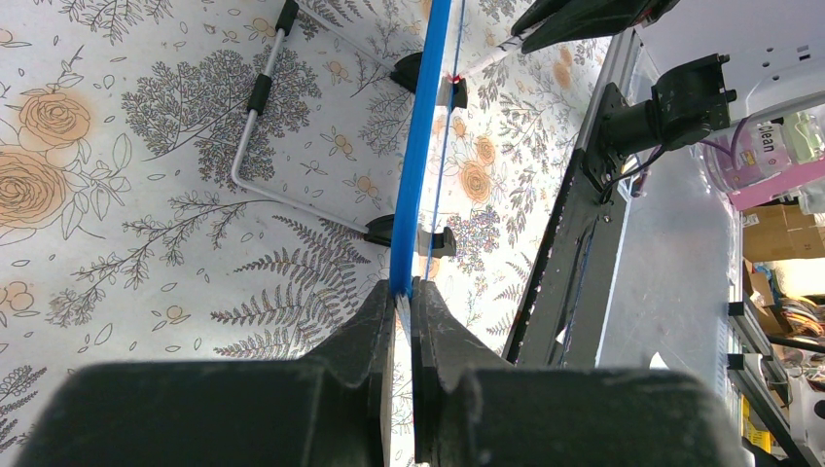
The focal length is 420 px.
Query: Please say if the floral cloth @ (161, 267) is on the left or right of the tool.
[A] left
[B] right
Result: A
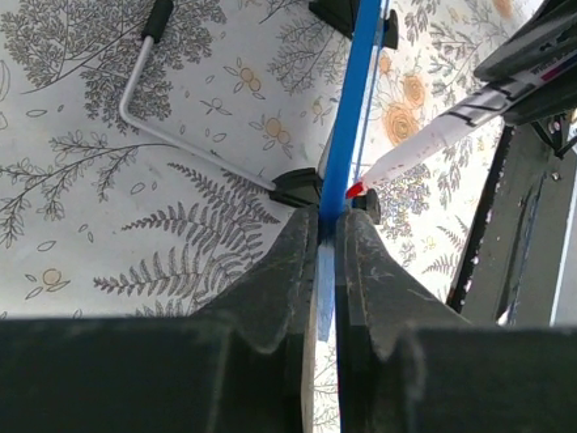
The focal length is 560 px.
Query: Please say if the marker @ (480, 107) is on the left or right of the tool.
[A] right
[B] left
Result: A
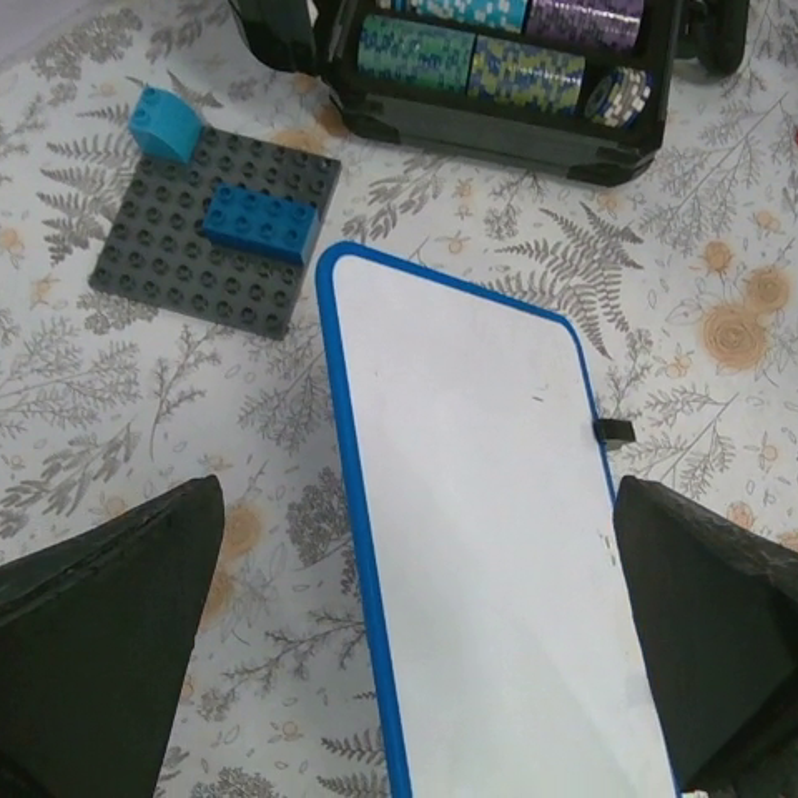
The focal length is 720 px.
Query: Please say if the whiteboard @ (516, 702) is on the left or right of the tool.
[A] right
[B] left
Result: A
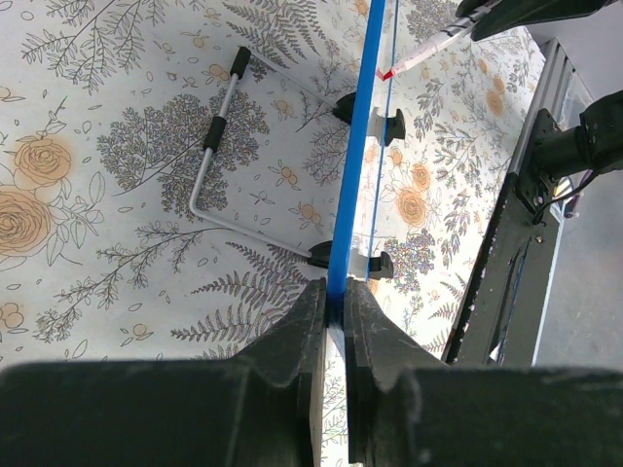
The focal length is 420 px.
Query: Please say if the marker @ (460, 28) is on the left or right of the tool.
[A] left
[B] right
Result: B
